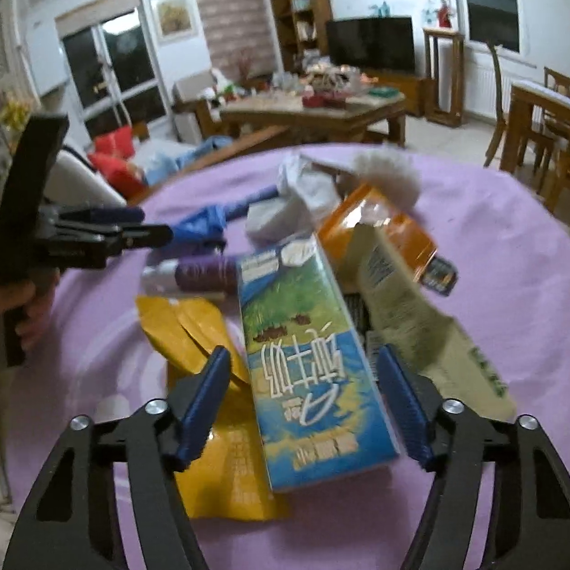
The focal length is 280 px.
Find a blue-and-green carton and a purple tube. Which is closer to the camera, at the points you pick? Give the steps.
Blue-and-green carton: at (314, 357), depth: about 11.3 cm
Purple tube: at (203, 273), depth: about 18.3 cm
Compare the depths: 11.3 < 18.3
Answer: blue-and-green carton
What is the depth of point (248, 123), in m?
2.04
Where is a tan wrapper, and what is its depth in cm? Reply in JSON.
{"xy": [416, 335], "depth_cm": 13.7}
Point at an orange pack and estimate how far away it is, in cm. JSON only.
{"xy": [406, 238], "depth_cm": 19.1}
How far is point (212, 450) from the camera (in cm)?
12.5
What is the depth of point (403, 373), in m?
0.09
